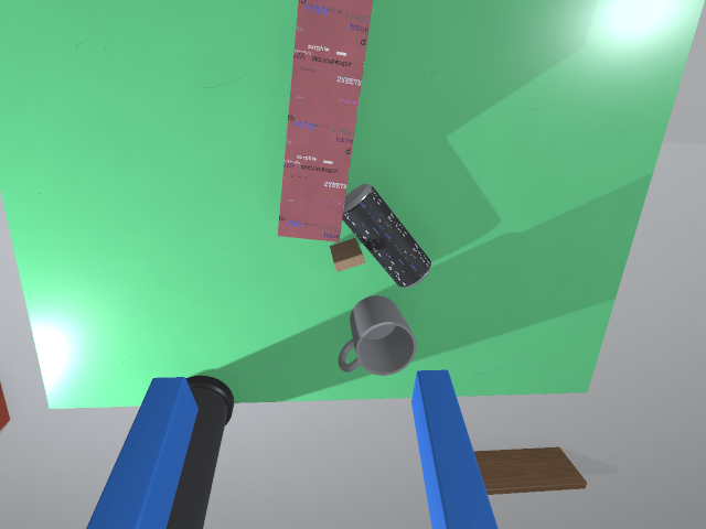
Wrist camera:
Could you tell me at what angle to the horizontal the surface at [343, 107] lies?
0 degrees
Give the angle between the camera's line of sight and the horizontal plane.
69 degrees
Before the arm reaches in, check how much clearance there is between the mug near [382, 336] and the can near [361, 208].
2.9 cm
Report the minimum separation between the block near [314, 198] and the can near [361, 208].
0.5 cm
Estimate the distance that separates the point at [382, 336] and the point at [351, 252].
15.9 cm
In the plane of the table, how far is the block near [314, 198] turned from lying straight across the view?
82 degrees
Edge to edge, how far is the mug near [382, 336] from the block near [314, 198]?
12.7 cm
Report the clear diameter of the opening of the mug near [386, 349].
6.8 cm
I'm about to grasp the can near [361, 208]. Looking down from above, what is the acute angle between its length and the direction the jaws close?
52 degrees
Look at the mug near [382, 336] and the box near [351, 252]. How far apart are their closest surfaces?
7.3 cm
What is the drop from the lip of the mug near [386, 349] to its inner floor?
7.8 cm
